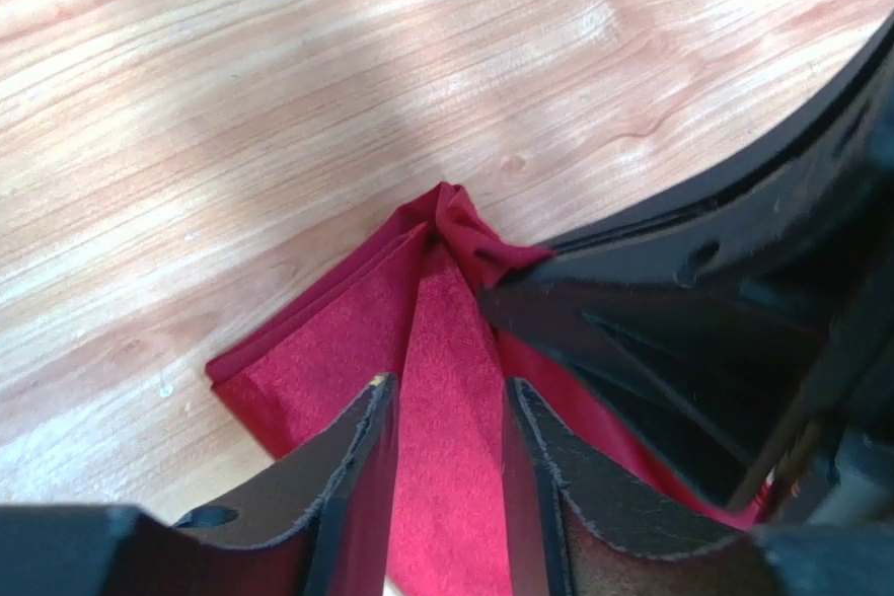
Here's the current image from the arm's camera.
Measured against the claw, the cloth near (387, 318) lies left.
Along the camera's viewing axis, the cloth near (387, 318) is 20.6 centimeters out.
